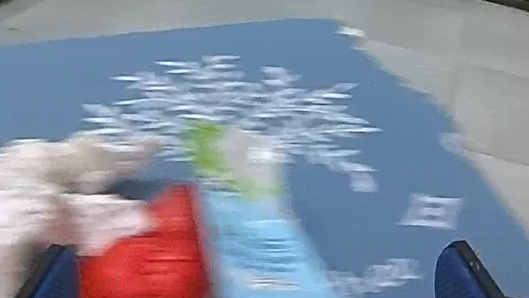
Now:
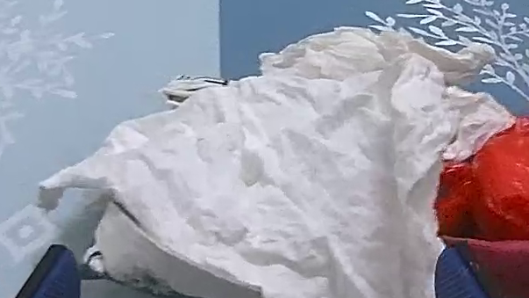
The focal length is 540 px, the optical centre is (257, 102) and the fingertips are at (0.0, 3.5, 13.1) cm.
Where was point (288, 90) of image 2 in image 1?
out of view
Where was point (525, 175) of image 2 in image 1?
[115, 264]
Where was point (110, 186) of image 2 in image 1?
out of view
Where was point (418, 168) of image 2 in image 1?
[11, 267]
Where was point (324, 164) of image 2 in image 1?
out of view
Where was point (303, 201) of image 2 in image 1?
out of view
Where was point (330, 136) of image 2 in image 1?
out of view
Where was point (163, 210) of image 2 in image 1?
out of view
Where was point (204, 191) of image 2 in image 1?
out of view
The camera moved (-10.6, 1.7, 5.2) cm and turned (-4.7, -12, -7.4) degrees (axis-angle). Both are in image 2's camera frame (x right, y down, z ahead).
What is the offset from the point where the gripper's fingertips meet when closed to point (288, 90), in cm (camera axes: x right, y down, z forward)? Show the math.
In image 1: out of view, so can't triangulate
Estimated depth ≈ 17.7 cm
Right of the camera = (x − centre x) × depth / focal length = (288 − 257) × 17.7 / 540 = 1.0 cm
Down from the camera = (y − centre y) × depth / focal length = (90 − 102) × 17.7 / 540 = -0.4 cm
From the fingertips = (right, down, depth) − fingertips = (1.0, -0.4, 17.7) − (0.0, 3.5, 13.1) = (1.0, -3.9, 4.6) cm
Between the fingers? no
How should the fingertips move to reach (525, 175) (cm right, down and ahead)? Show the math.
In image 1: (115, 264)
Lens distortion: too large to triangulate
Estimated depth ≈ 16.1 cm
Right of the camera ≈ 8.8 cm
Down from the camera ≈ 2.4 cm
From the fingertips = (right, down, depth) − fingertips = (8.8, 2.4, 16.1) − (0.0, 3.5, 13.1) = (8.8, -1.1, 3.0) cm
Between the fingers? no
